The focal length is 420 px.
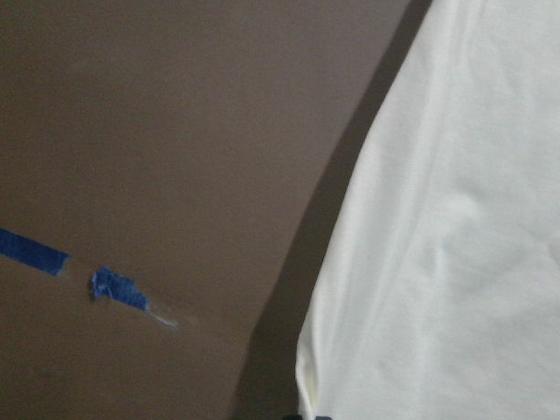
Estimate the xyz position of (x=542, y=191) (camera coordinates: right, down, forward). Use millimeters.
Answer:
(110, -8, 178)

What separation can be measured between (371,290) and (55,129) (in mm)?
143

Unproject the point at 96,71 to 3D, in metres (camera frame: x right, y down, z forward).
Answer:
(-0.074, -0.056, 0.170)

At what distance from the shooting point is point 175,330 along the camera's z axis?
17.0cm

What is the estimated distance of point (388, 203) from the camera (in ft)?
0.57

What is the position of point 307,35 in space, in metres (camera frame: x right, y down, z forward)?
(0.011, -0.072, 0.175)

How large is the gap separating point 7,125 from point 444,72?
0.588 ft

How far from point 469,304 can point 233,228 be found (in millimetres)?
103

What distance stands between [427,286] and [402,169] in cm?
5.0

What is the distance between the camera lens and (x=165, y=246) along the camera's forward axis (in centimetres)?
17.0

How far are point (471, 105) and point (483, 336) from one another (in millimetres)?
97

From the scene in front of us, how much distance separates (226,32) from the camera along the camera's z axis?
0.567 feet

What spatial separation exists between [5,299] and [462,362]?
18.8 cm

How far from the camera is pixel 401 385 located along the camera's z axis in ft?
0.57

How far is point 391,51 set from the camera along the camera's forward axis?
17.6 centimetres

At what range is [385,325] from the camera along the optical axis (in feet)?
0.57

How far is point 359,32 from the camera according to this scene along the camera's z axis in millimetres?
176

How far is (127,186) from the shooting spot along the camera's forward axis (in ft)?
0.56
